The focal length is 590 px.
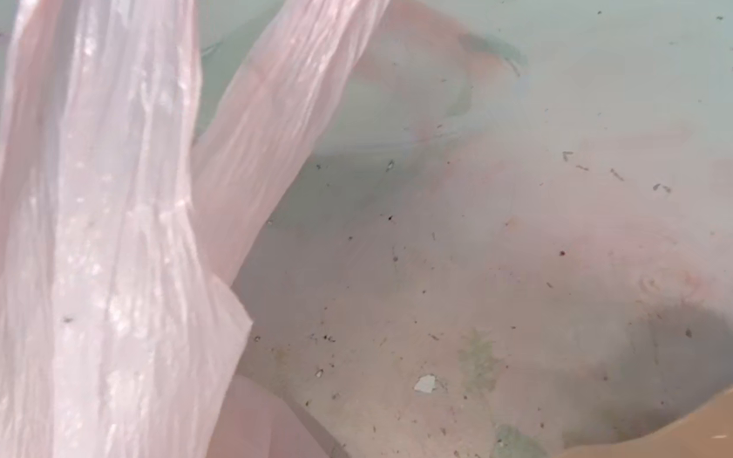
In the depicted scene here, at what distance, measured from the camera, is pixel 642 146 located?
14.81 inches

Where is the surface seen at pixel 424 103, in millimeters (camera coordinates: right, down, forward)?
(39, -77, 412)

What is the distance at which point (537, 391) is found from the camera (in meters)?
0.315

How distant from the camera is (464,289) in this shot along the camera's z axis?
34.6 cm

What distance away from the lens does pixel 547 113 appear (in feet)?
1.297

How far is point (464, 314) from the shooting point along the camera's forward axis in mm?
339

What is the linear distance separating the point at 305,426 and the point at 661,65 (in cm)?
31.1

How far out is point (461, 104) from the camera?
0.407 meters

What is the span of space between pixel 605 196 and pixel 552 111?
0.066 metres

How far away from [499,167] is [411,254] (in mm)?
78

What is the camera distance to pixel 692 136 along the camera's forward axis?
0.375 metres

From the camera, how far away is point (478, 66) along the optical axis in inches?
16.54

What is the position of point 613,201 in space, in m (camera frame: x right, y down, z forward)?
(0.145, -0.013, 0.361)

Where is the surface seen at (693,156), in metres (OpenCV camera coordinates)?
(0.194, -0.038, 0.369)

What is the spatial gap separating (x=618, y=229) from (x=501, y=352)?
0.099 metres

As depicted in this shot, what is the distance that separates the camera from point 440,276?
35.1 cm
